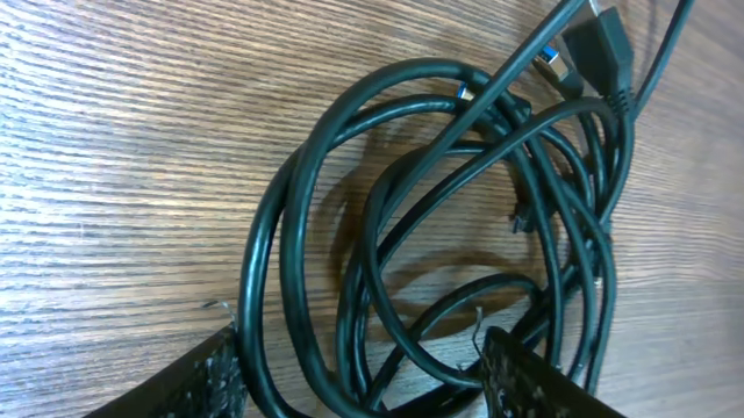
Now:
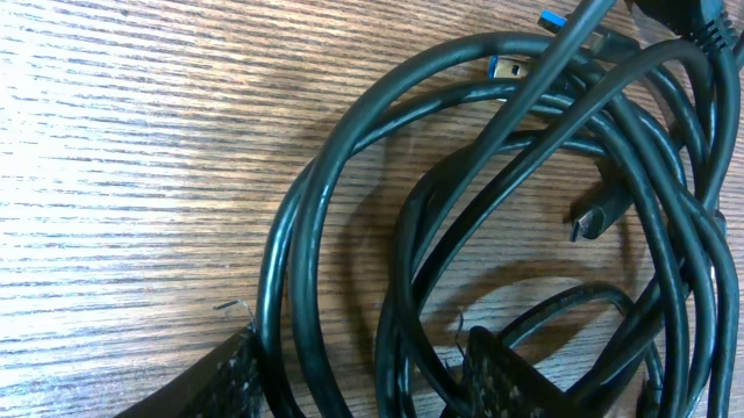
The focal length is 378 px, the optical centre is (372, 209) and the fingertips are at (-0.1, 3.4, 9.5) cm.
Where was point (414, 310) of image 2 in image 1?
[378, 276]
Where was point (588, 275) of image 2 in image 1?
[506, 265]
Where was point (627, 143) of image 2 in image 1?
[534, 173]
